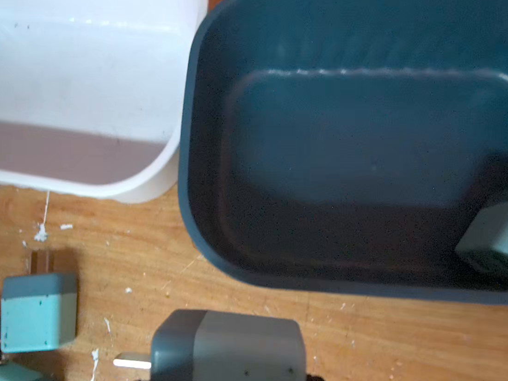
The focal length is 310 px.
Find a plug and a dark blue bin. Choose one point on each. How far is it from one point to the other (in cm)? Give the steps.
Plug: at (37, 295), depth: about 20.2 cm
Dark blue bin: at (382, 98), depth: about 22.8 cm
Difference across the image: about 27.0 cm
Depth difference = 22.8 - 20.2 = 2.6 cm
Straight-line distance = sqrt(difference across the image^2 + depth difference^2) = sqrt(27.0^2 + 2.6^2) = 27.1 cm
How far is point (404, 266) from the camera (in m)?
0.206
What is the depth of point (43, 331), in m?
0.198
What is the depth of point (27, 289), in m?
0.203
